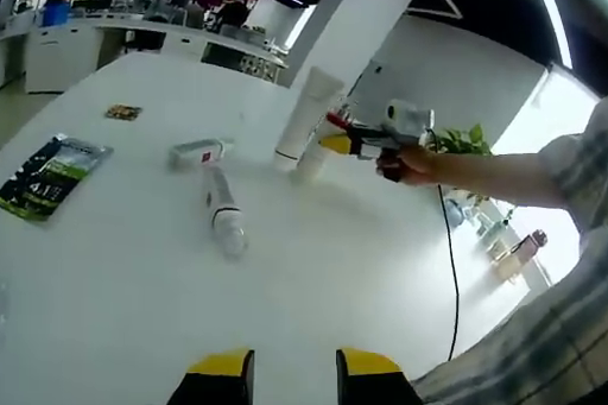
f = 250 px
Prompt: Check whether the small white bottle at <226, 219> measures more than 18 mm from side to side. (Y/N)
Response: Y.

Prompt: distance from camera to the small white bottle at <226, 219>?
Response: 0.254 m.

